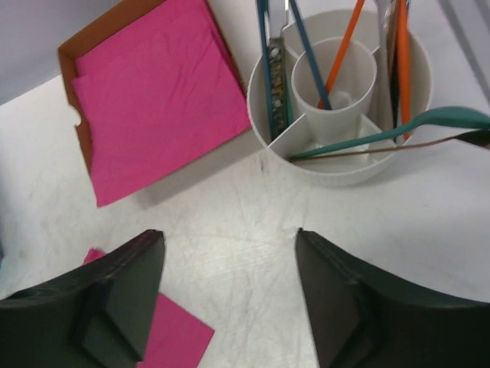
For the quickest grab of the cardboard tray @ (127, 11), should the gripper parked at the left or right edge of the picture be used?
A. right
B. left
=> B.
If the camera pans left, does the cardboard tray @ (127, 11) leave the frame earlier or later than whatever is at the centre right now?
A. earlier
B. later
=> B.
In a left-right flipped copy of this image, is the gripper to the left or right of the white cup @ (334, 125)?
A. right
B. left
=> A.
